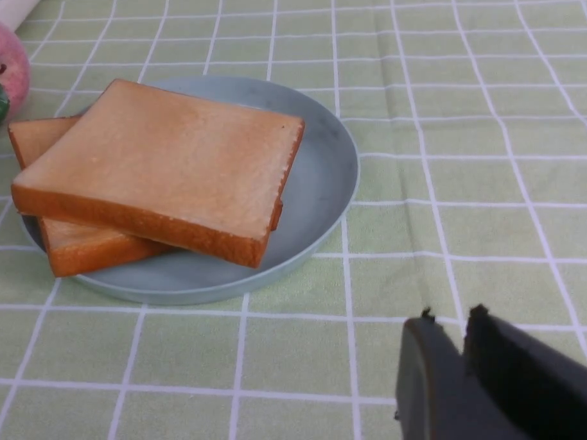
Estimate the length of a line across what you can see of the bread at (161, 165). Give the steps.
True span: about 11.6 cm
Endpoints: (56, 140), (280, 193)
Span in pixels = sqrt((280 - 56)^2 + (193 - 140)^2) = 230 px
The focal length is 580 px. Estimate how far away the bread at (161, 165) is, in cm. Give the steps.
Depth = focal length * true span / span in pixels = 580 * 11.6 / 230 = 29.3 cm
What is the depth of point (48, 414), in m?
0.243
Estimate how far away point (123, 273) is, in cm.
29.2
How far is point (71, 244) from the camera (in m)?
0.263
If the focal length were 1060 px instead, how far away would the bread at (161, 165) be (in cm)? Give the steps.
Depth = focal length * true span / span in pixels = 1060 * 11.6 / 230 = 53.5 cm
